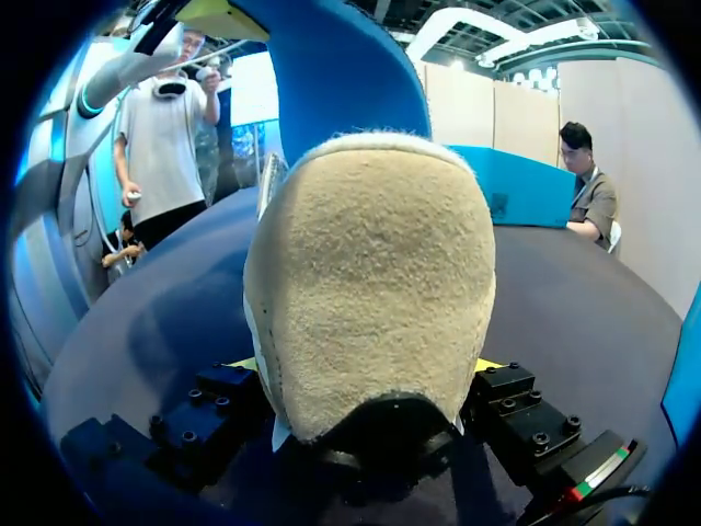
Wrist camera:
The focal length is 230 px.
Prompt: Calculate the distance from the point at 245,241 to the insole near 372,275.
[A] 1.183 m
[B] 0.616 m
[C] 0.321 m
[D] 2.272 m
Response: C

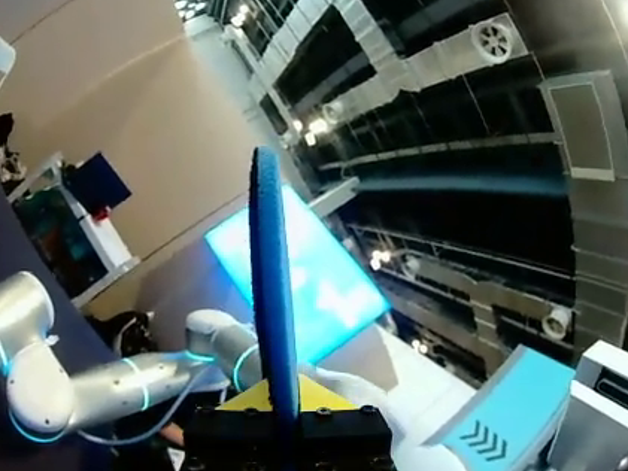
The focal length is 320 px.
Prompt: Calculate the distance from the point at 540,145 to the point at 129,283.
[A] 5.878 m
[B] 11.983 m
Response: A

